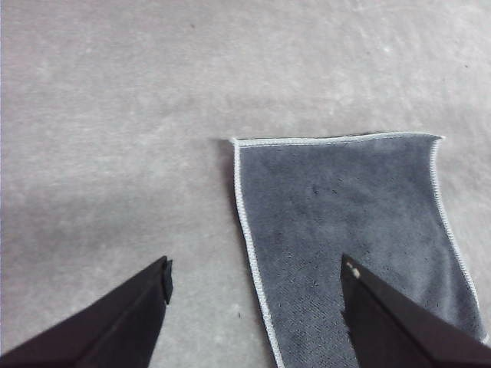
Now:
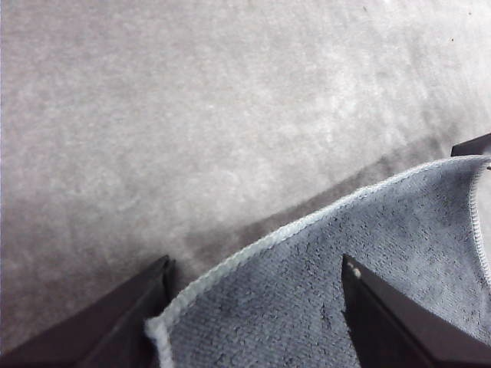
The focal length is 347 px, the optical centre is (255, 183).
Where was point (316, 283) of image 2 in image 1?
[311, 172]
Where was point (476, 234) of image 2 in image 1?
[435, 192]
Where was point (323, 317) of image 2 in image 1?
[313, 190]
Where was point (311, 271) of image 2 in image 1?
[309, 166]
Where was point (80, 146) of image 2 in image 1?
[213, 87]
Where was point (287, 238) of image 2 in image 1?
[297, 144]
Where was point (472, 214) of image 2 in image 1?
[432, 178]
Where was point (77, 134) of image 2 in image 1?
[213, 83]
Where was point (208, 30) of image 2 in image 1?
[269, 53]
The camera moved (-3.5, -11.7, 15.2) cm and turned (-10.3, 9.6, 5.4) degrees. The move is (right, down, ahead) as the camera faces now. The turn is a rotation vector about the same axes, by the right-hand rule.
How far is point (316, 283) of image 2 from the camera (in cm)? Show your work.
Same point in image 1: (311, 172)
Lens distortion: small
With the camera's turn undone = (311, 172) rotated by (10.3, -9.6, -5.4) degrees = (249, 106)
Shift in y = 106 - 283 = -177 px
Pixels from centre = 106 - 183 = -77 px
Depth = (focal length * move down - pixels from centre * move ahead) / shift = (347 * (-11.7) - (-77) * 15.2) / (-177) = (-4059.9 - (-1170.4)) / (-177) = -2889.5 / (-177) = 16.3 cm
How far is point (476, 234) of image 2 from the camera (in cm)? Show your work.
Same point in image 1: (435, 192)
Lens distortion: small
With the camera's turn undone = (435, 192) rotated by (10.3, -9.6, -5.4) degrees = (366, 117)
Shift in y = 117 - 234 = -117 px
Pixels from centre = 117 - 183 = -66 px
Depth = (focal length * move down - pixels from centre * move ahead) / shift = (347 * (-11.7) - (-66) * 15.2) / (-117) = (-4059.9 - (-1003.2)) / (-117) = -3056.7 / (-117) = 26.1 cm
